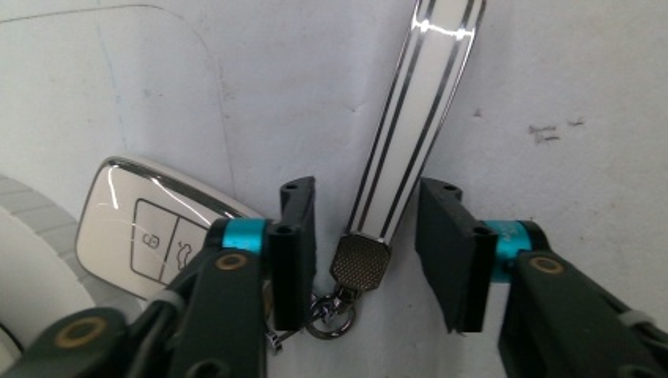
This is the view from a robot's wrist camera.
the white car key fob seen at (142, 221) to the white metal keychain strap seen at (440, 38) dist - 10 cm
